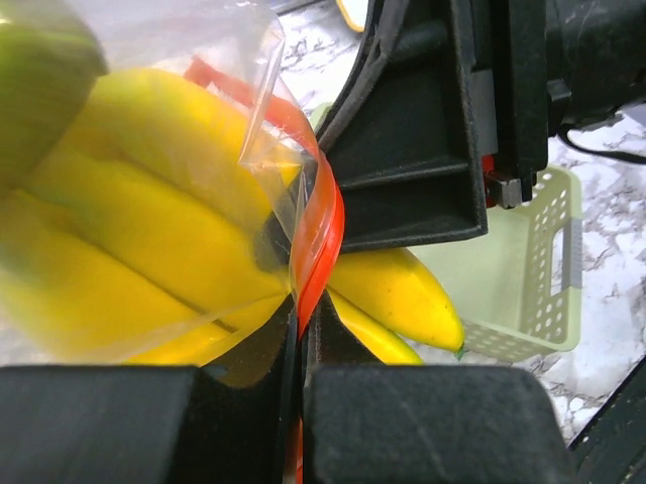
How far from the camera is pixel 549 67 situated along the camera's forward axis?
0.123 m

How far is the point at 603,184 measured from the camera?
1.723 ft

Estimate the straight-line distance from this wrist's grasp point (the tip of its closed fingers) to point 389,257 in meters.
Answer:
0.036

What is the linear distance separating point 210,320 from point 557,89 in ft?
0.459

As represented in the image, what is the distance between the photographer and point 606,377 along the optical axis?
15.56 inches

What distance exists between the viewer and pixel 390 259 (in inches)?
6.18

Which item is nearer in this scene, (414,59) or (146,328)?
(414,59)

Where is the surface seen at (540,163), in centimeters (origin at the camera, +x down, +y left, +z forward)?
(-2.6, -6.7, 12.4)

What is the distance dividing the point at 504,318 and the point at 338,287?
32.2 centimetres

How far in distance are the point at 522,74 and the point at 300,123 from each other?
0.070 m

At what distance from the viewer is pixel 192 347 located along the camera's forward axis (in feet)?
0.471

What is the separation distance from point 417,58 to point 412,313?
90 mm

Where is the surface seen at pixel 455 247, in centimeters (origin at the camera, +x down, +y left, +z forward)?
(0.0, -14.9, 45.7)

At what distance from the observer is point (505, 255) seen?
45.7 cm

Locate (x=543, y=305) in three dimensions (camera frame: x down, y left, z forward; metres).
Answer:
(0.056, -0.211, 0.383)

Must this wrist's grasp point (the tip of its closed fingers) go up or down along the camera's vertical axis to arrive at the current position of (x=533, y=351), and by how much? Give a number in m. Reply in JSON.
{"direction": "down", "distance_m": 0.072}

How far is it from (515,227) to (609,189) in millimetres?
164

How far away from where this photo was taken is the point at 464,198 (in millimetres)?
128

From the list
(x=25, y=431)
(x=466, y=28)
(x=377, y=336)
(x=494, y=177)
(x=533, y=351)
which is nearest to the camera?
(x=25, y=431)

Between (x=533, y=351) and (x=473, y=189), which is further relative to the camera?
(x=533, y=351)

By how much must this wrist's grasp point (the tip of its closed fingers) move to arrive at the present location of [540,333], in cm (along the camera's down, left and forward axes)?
(6.2, -20.9, 22.1)

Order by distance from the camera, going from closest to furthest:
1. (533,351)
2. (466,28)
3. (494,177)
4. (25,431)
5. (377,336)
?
(25,431)
(466,28)
(494,177)
(377,336)
(533,351)

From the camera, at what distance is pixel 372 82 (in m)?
0.119

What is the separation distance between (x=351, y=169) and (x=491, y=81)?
5.1 centimetres

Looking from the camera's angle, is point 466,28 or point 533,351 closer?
point 466,28

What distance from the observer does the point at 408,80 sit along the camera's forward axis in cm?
12.2

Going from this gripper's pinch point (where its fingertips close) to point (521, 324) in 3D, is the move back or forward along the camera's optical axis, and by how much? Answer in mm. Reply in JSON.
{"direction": "forward", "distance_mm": 262}
